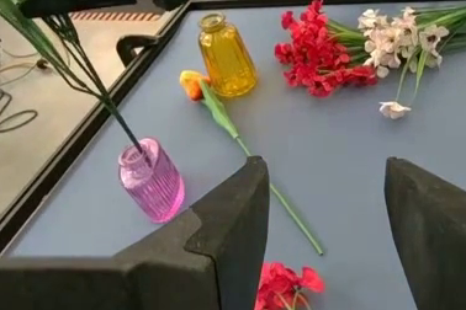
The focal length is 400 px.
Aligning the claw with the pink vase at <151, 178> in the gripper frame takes 153 mm left and 152 mm down.
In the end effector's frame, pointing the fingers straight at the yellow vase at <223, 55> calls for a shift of 100 mm left and 62 mm down.
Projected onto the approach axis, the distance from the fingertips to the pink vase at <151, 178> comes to 254 mm.
